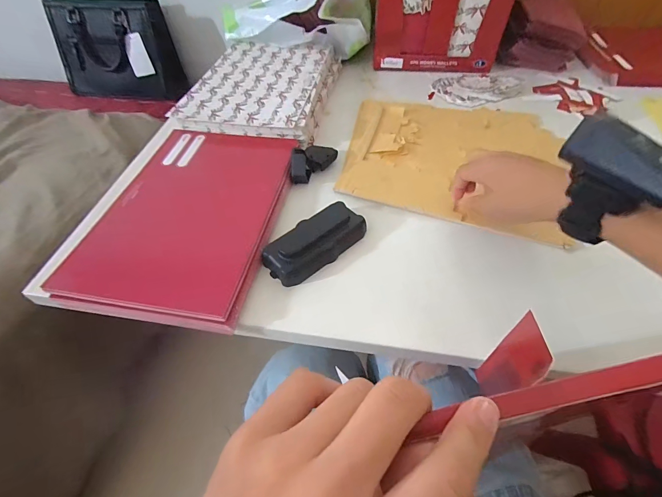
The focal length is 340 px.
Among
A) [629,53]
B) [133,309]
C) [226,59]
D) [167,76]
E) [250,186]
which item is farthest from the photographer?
[167,76]

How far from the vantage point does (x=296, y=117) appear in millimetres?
445

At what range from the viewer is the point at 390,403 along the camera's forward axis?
0.112 metres

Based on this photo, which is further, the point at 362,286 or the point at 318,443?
the point at 362,286

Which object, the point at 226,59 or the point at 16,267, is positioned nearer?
the point at 16,267

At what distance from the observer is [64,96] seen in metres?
0.846

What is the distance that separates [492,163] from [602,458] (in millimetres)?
453

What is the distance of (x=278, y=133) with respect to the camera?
17.81 inches

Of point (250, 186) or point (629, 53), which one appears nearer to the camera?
point (250, 186)

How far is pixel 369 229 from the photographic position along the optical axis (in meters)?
0.366

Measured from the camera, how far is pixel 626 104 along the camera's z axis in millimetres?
508

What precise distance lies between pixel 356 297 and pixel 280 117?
0.878ft

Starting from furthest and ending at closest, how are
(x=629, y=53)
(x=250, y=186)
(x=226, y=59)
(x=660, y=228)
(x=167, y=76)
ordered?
(x=167, y=76), (x=629, y=53), (x=226, y=59), (x=250, y=186), (x=660, y=228)

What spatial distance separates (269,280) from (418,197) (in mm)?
191

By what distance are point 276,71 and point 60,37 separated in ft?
2.088

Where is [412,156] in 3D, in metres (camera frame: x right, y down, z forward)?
(0.104, -0.118, 0.436)

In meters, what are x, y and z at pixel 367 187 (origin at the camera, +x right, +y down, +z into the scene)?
(0.042, -0.072, 0.401)

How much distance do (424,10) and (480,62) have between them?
131 millimetres

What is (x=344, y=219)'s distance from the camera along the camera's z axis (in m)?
0.347

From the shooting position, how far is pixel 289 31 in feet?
1.940

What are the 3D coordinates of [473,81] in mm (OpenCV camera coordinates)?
(233, -273, 559)

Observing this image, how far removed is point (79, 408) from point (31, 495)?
12.5 centimetres

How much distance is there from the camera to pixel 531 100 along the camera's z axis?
53.0cm
